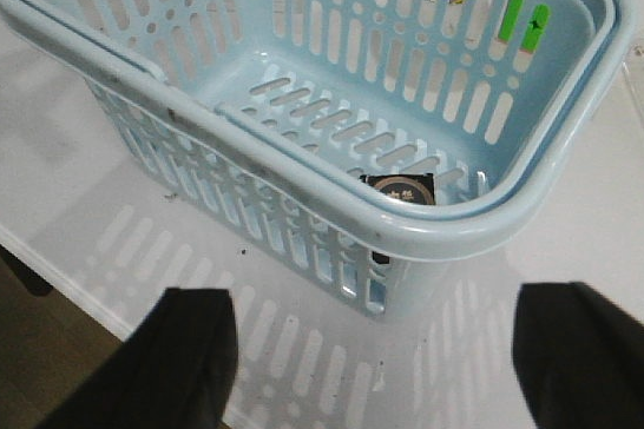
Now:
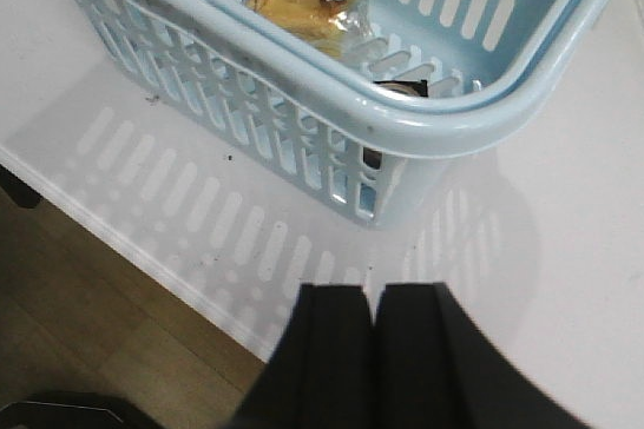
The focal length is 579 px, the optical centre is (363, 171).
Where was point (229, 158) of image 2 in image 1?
[242, 252]
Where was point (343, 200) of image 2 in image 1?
[354, 293]
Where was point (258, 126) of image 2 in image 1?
[271, 222]
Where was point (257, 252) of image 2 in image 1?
[270, 348]
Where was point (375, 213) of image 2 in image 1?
[385, 307]
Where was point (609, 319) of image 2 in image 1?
hidden
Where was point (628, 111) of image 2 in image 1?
[630, 199]
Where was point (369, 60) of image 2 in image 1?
[378, 153]
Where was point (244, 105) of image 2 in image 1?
[259, 205]
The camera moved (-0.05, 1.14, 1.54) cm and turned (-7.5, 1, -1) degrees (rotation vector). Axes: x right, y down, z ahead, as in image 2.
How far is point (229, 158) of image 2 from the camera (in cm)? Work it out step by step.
In image 1: (242, 252)
Lens distortion: small
Without the rotation = (242, 252) rotated by (7.5, -1, 1) degrees = (232, 174)
Parallax in y = 174 - 158 = 16 px
Pixels from centre = 174 - 171 = 3 px
Depth = (focal length * move down - pixels from centre * move ahead) / parallax = (579 * 1.14 - 3 * 1.54) / 16 = (660.06 - 4.62) / 16 = 655.44 / 16 = 41.0 cm
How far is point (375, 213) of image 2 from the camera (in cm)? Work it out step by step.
In image 1: (385, 307)
Lens distortion: small
Without the rotation = (385, 307) rotated by (7.5, -1, 1) degrees = (373, 229)
Parallax in y = 229 - 213 = 16 px
Pixels from centre = 229 - 171 = 58 px
Depth = (focal length * move down - pixels from centre * move ahead) / parallax = (579 * 1.14 - 58 * 1.54) / 16 = (660.06 - 89.32) / 16 = 570.74 / 16 = 35.7 cm
